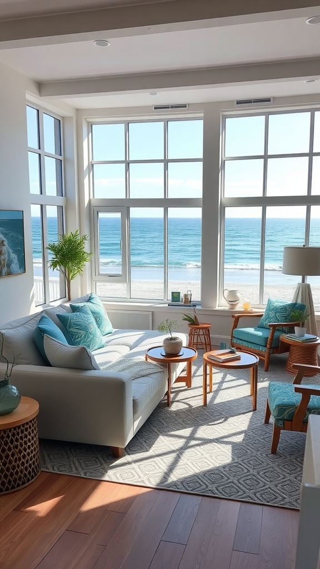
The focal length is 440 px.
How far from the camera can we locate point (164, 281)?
7293 mm

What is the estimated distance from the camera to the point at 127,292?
7.38 m

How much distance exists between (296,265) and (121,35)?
10.8 ft

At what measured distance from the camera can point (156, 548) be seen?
245 centimetres

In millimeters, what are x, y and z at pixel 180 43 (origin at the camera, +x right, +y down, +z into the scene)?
(206, -2442, 4449)

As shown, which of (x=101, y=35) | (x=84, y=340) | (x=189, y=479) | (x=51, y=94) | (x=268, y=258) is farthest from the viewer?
(x=268, y=258)

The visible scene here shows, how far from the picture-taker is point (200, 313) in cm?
682

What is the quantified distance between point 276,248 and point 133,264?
7.62ft

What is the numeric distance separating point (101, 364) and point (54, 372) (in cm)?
95

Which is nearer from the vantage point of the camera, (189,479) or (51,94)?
(189,479)

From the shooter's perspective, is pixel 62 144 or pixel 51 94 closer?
pixel 51 94

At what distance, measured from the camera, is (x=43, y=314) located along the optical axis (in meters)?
4.29

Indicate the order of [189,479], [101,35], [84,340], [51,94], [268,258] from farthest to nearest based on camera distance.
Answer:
1. [268,258]
2. [51,94]
3. [84,340]
4. [101,35]
5. [189,479]

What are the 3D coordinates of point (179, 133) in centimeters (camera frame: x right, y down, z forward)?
(31, -239, 693)

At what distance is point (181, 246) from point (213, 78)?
2.65 m

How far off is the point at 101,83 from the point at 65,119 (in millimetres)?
1422

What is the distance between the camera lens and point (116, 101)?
650 centimetres

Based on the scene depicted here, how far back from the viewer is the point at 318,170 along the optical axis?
21.0 feet

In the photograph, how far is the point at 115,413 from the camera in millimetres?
3322

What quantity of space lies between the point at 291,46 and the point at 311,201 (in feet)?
7.90

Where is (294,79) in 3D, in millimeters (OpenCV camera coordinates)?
(1549, -2361, 5047)

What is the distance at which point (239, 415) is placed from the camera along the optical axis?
4.23 m
